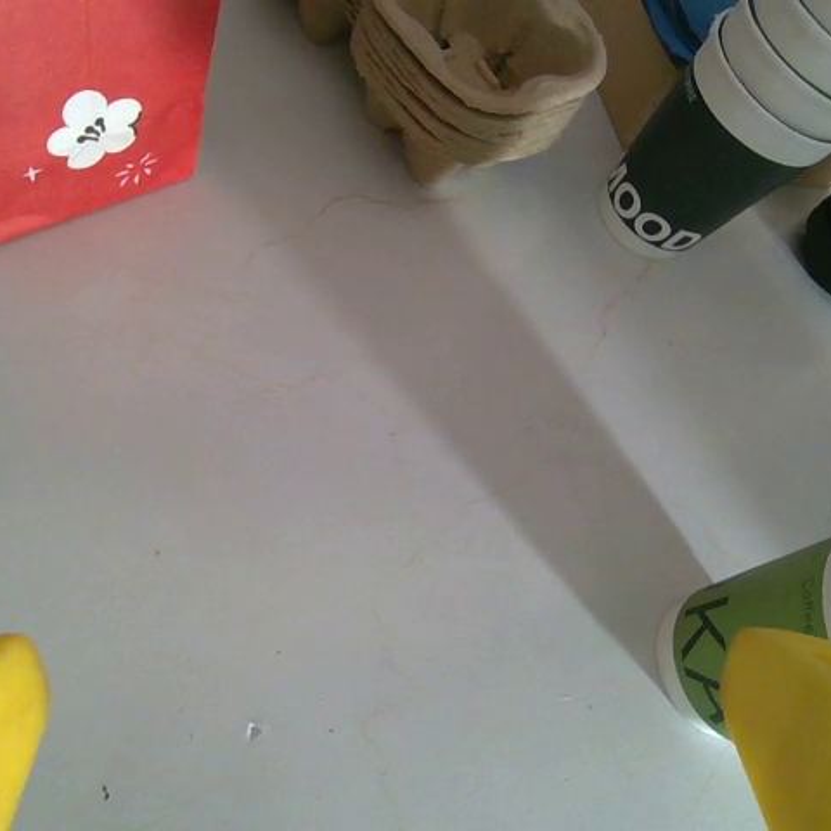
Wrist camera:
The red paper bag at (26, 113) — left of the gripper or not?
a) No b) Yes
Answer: b
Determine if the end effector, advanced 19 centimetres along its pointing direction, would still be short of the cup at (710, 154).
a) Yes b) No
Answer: a
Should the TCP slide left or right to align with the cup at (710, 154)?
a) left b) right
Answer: b
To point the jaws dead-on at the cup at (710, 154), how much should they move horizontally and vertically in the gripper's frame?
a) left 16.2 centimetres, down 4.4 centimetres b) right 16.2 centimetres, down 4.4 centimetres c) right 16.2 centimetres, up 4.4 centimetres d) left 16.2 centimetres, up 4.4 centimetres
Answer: c
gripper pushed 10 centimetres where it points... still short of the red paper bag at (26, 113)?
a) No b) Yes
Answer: b
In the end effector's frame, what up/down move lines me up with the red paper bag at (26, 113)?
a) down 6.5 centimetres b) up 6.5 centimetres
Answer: b
